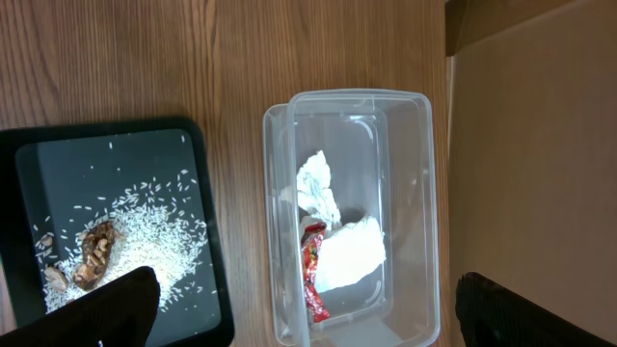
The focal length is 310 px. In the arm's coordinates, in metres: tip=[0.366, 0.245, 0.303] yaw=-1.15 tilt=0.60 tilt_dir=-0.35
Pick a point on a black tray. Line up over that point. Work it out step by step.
Black tray: pixel (43, 202)
Where the gripper would land: (198, 193)
Offset right in the image ≈ -0.149 m
Offset up in the image ≈ -0.005 m
Image right, in the arm's axes = (cos(yaw), sin(yaw)) = (cos(-1.15), sin(-1.15)) = (0.408, -0.913)
Image up, in the arm's axes = (-sin(yaw), cos(yaw)) = (0.913, 0.408)
Move = offset right * image right + offset up * image up = -0.149 * (0.408, -0.913) + (-0.005) * (0.913, 0.408) = (-0.065, 0.134) m
Target = tip + move = (0.366, 0.245) + (-0.065, 0.134) = (0.301, 0.379) m
Distance to move = sqrt((-0.065)^2 + 0.134^2) = 0.149 m
Lined up before moving (within 0.02 m)? 0.149 >= 0.02, so no
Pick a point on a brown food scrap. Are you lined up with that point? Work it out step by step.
Brown food scrap: pixel (99, 239)
Where the gripper would land: (198, 193)
Offset right in the image ≈ -0.099 m
Offset up in the image ≈ -0.043 m
Image right, in the arm's axes = (cos(yaw), sin(yaw)) = (cos(-1.15), sin(-1.15)) = (0.408, -0.913)
Image up, in the arm's axes = (-sin(yaw), cos(yaw)) = (0.913, 0.408)
Move = offset right * image right + offset up * image up = -0.099 * (0.408, -0.913) + (-0.043) * (0.913, 0.408) = (-0.080, 0.073) m
Target = tip + move = (0.366, 0.245) + (-0.080, 0.073) = (0.286, 0.318) m
Distance to move = sqrt((-0.080)^2 + 0.073^2) = 0.108 m
Lined up (within 0.02 m)? 0.108 >= 0.02, so no
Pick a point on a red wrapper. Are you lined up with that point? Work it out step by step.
Red wrapper: pixel (313, 231)
Where the gripper would land: (198, 193)
Offset right in the image ≈ 0.125 m
Offset up in the image ≈ -0.045 m
Image right, in the arm's axes = (cos(yaw), sin(yaw)) = (cos(-1.15), sin(-1.15)) = (0.408, -0.913)
Image up, in the arm's axes = (-sin(yaw), cos(yaw)) = (0.913, 0.408)
Move = offset right * image right + offset up * image up = 0.125 * (0.408, -0.913) + (-0.045) * (0.913, 0.408) = (0.010, -0.132) m
Target = tip + move = (0.366, 0.245) + (0.010, -0.132) = (0.376, 0.113) m
Distance to move = sqrt(0.010^2 + (-0.132)^2) = 0.132 m
Lined up (within 0.02 m)? 0.132 >= 0.02, so no
